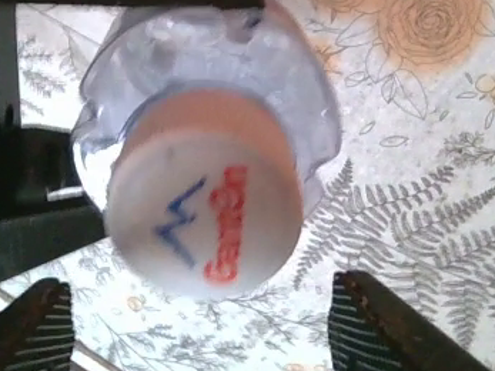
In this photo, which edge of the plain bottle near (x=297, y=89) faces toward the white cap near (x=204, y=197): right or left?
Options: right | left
left
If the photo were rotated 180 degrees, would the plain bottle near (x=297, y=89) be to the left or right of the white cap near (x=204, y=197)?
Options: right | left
left
